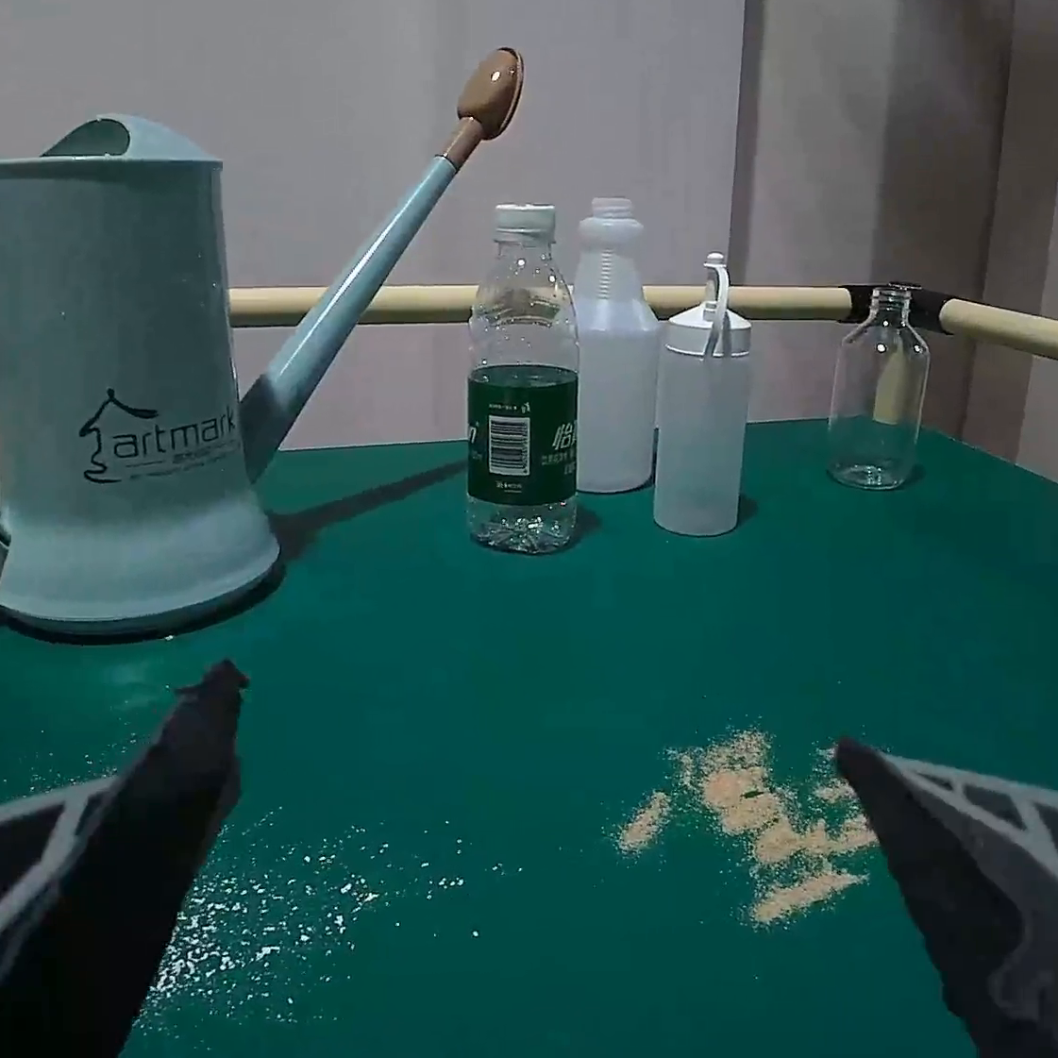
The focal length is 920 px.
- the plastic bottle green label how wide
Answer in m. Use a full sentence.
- The physical width of the plastic bottle green label comes out to 0.058 m.
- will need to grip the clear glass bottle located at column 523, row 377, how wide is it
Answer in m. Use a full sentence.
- The real width of the clear glass bottle located at column 523, row 377 is roughly 0.058 m.
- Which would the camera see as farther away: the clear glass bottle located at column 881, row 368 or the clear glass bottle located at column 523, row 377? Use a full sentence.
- Checking the clear glass bottle located at column 881, row 368 against the clear glass bottle located at column 523, row 377, the farther from the camera turns out to be the clear glass bottle located at column 881, row 368.
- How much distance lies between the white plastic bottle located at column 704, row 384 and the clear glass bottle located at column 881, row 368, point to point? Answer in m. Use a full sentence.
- The estimated distance from the clear glass bottle located at column 881, row 368 to the white plastic bottle located at column 704, row 384 is 0.173 m.
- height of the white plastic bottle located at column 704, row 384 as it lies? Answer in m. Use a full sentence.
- In this pose, the height of the white plastic bottle located at column 704, row 384 is 0.126 m.
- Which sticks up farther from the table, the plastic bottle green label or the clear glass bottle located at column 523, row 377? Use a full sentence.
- The one that's taller is the clear glass bottle.
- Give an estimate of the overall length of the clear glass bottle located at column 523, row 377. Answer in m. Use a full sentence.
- In the real world, the longest dimension of the clear glass bottle located at column 523, row 377 is about 0.185 m.
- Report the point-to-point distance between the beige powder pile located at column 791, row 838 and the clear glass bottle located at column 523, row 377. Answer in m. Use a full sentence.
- The actual distance between the beige powder pile located at column 791, row 838 and the clear glass bottle located at column 523, row 377 is close to 0.275 m.
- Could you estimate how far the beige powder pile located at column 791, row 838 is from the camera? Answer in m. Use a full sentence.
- From the lens, the beige powder pile located at column 791, row 838 is about 0.293 m away.
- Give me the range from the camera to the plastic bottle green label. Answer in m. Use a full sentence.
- The distance from the camera to the plastic bottle green label comes out to 0.483 m.
